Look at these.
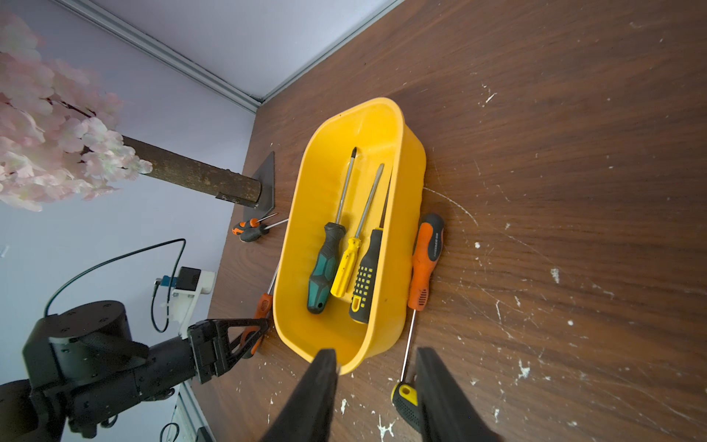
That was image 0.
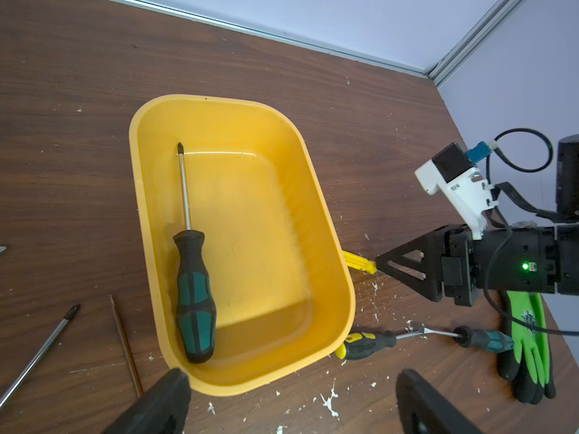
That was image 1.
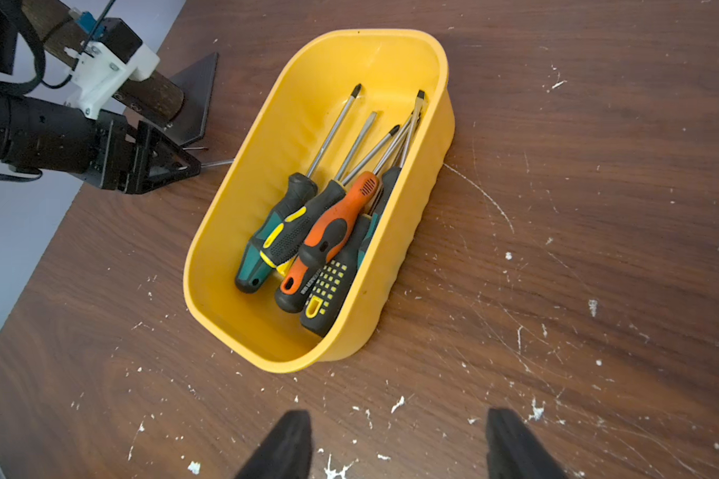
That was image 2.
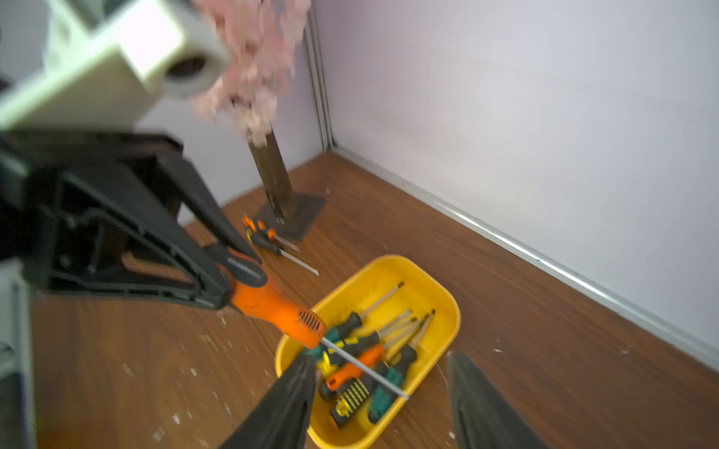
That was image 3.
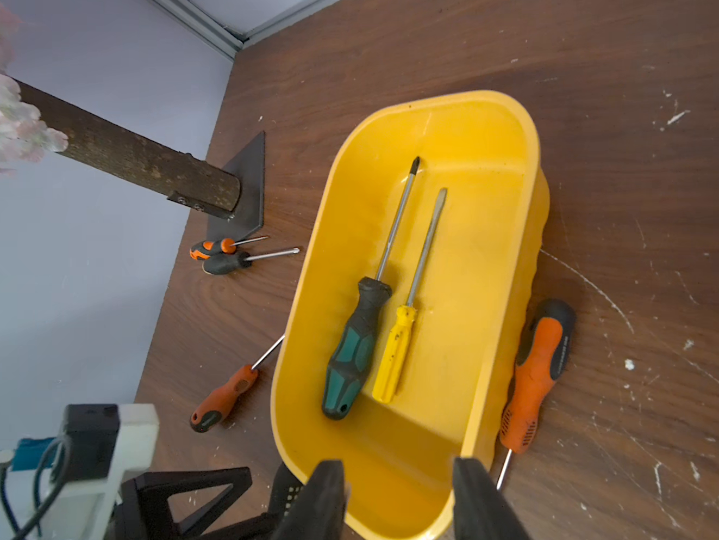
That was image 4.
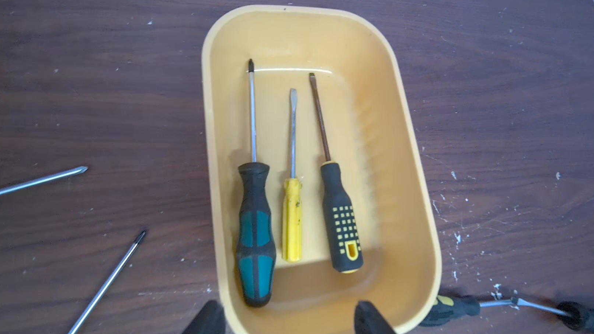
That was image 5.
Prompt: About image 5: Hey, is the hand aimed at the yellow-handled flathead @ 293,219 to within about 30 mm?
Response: No

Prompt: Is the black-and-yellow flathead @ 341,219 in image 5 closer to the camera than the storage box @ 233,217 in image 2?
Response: Yes

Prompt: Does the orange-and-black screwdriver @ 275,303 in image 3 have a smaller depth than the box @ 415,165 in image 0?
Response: Yes

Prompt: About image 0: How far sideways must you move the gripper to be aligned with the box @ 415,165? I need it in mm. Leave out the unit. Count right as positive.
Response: 48

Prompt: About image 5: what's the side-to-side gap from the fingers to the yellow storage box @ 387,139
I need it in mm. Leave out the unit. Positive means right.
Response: 94

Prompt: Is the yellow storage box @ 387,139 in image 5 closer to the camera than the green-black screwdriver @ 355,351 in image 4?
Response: Yes

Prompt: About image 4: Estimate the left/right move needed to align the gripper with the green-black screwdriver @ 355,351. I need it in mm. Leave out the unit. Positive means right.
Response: -22

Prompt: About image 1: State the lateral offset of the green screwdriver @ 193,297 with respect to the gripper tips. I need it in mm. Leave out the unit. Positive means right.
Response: -81

